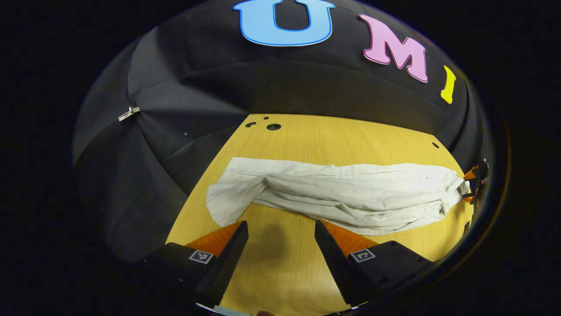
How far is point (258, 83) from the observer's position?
1.477 ft

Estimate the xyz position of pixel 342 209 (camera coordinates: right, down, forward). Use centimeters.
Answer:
(10.8, 9.6, 21.3)

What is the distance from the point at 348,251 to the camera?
7.2 cm

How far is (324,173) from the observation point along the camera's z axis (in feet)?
1.027

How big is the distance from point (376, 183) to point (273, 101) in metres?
0.497

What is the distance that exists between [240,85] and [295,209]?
1.711ft

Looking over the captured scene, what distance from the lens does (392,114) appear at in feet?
1.454

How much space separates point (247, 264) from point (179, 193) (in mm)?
576

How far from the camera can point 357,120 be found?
554 mm

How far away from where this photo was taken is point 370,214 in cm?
20.0

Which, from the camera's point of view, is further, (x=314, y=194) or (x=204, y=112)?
(x=204, y=112)

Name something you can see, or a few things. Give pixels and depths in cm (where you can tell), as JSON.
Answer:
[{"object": "pale trousers", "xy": [342, 195], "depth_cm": 23.9}, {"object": "wooden bench", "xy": [285, 267]}]

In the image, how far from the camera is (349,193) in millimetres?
243

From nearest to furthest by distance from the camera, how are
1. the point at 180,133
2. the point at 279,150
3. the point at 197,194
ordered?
the point at 197,194 → the point at 279,150 → the point at 180,133

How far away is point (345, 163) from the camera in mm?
347

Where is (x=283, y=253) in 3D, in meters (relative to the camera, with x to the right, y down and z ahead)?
(0.005, 0.160, 0.171)

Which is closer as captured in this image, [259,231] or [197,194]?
[259,231]

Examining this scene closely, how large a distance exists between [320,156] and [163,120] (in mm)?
650
